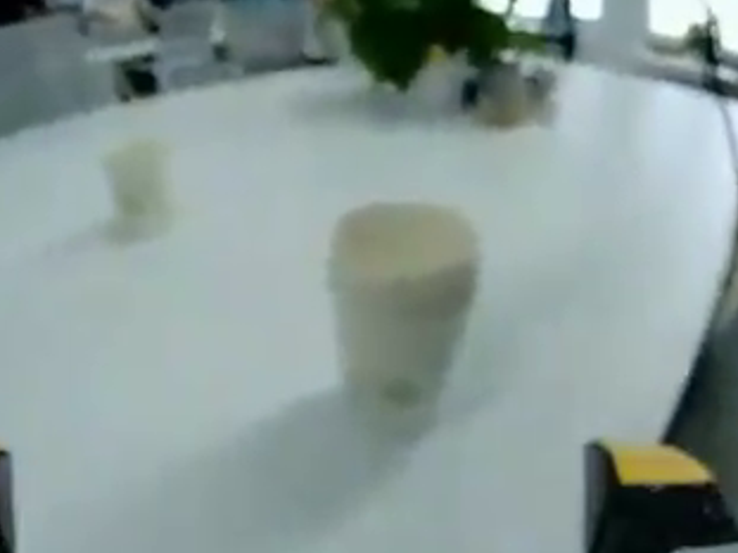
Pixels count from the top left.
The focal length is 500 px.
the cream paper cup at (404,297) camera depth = 0.215 m
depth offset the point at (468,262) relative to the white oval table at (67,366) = -0.065 m
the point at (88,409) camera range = 0.260 m
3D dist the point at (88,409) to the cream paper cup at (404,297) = 0.197 m
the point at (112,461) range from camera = 0.230 m
